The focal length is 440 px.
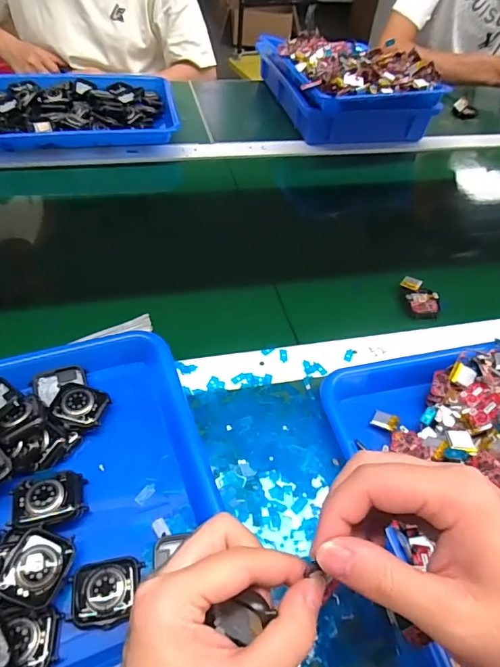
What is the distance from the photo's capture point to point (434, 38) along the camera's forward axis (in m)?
1.028

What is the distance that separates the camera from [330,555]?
7.70 inches

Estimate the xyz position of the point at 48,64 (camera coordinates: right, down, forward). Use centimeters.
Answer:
(-42.4, -56.6, 92.1)

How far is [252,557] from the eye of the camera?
0.683ft

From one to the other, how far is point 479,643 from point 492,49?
1264 mm

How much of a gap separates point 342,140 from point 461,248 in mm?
771

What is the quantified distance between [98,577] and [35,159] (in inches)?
22.92

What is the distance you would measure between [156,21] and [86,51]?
0.165 m

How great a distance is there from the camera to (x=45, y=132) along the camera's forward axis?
63.0 centimetres

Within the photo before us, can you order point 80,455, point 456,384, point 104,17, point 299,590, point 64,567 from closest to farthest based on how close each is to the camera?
point 299,590 → point 64,567 → point 80,455 → point 456,384 → point 104,17

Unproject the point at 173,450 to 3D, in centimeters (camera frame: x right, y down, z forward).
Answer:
(-6.2, 9.6, 35.8)

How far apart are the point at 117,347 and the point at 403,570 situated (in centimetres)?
29.6

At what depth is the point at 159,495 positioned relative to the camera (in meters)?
0.337

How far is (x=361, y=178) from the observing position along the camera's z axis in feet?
2.750

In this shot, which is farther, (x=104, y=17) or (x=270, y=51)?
(x=104, y=17)

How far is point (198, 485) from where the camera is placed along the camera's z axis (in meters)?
0.327

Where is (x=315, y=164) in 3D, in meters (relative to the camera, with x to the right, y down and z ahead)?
(0.122, -0.315, 0.817)

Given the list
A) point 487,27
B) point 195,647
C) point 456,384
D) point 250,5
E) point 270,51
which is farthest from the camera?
point 250,5

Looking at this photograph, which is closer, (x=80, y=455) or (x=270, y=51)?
(x=80, y=455)

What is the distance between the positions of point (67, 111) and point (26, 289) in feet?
3.470

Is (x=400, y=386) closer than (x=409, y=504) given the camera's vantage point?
No

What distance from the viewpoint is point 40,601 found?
0.893 feet

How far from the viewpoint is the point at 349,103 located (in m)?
0.661
